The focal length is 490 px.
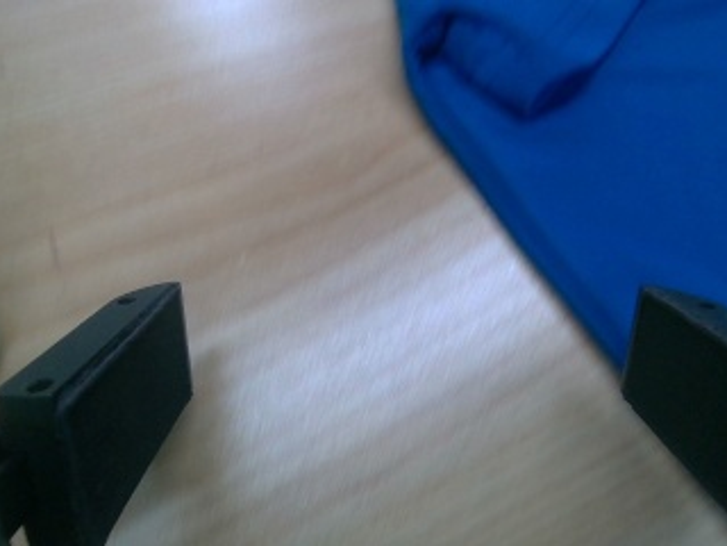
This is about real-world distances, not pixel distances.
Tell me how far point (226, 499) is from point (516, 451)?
5.9 cm

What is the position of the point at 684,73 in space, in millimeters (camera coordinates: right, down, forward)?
(101, -62, 153)

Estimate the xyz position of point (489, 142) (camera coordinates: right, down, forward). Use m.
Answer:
(0.035, -0.036, 0.136)

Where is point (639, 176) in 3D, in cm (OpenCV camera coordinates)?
(7.5, -2.6, 13.3)

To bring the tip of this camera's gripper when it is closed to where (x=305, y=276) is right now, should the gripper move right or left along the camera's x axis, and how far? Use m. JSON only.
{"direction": "left", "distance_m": 0.023}

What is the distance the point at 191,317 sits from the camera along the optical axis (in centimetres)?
11.3

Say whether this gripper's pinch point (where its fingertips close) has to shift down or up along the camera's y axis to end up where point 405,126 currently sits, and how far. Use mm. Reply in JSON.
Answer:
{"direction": "up", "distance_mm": 50}

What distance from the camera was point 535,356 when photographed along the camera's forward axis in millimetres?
110

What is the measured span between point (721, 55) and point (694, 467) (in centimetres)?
14.5

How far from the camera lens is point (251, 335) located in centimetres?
11.2

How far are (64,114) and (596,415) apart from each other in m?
0.161

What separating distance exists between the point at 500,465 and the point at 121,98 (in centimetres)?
14.2

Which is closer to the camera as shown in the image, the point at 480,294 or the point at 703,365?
the point at 703,365

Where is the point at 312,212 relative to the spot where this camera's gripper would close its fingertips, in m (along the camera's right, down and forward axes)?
(-0.023, -0.023, 0.014)

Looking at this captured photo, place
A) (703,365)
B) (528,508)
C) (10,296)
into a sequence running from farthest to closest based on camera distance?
(10,296) > (528,508) > (703,365)

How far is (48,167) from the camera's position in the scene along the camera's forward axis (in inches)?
5.25

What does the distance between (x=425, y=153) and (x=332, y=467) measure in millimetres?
85

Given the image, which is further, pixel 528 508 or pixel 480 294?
pixel 480 294

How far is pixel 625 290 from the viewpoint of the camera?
117mm

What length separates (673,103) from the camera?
0.147 meters

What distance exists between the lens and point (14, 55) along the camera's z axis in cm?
15.4

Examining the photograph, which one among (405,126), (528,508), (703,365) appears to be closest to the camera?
(703,365)

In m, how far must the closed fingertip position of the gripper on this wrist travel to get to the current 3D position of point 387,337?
0.008

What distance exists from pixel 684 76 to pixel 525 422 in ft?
0.408

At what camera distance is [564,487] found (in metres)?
0.097

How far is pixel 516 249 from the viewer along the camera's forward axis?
0.123m

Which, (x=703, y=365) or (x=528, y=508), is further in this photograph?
(x=528, y=508)
